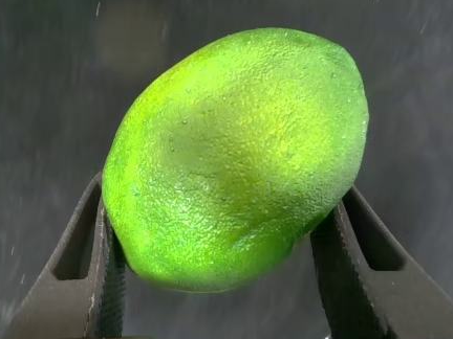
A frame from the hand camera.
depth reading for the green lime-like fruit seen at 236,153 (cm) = 6.5
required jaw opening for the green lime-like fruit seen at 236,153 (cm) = 6.7
